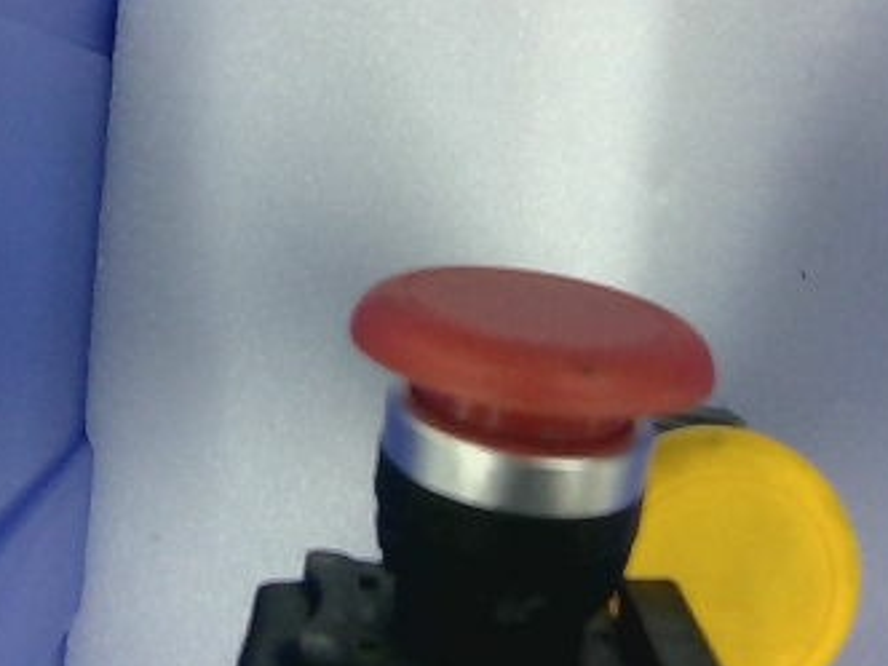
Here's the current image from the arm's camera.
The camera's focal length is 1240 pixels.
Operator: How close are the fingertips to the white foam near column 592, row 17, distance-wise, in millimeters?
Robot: 122 millimeters
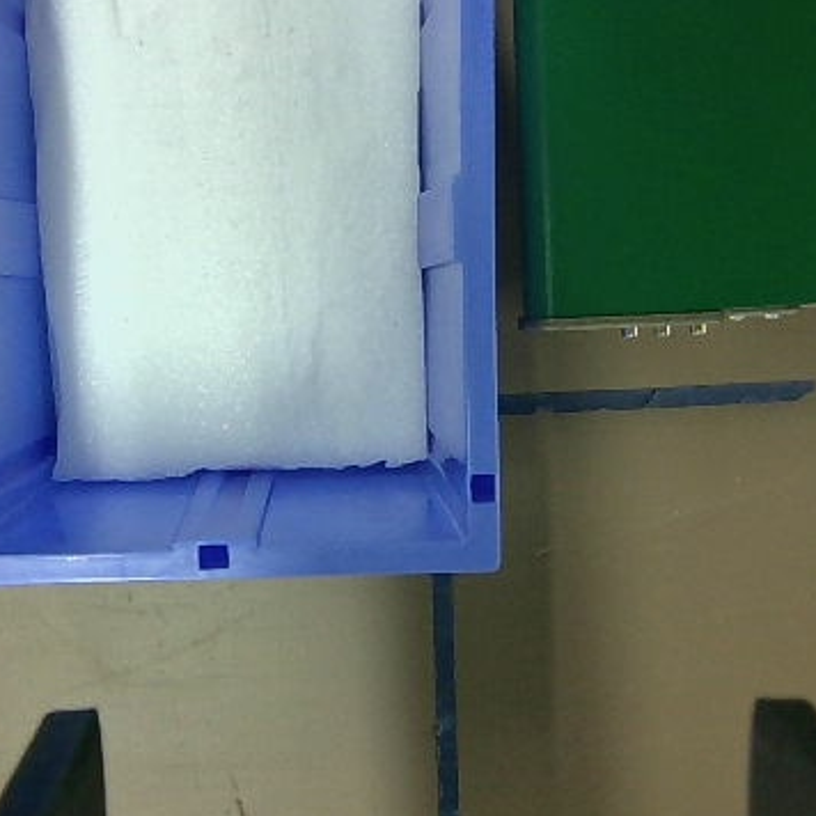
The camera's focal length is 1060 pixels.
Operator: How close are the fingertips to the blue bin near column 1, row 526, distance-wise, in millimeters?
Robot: 284 millimeters
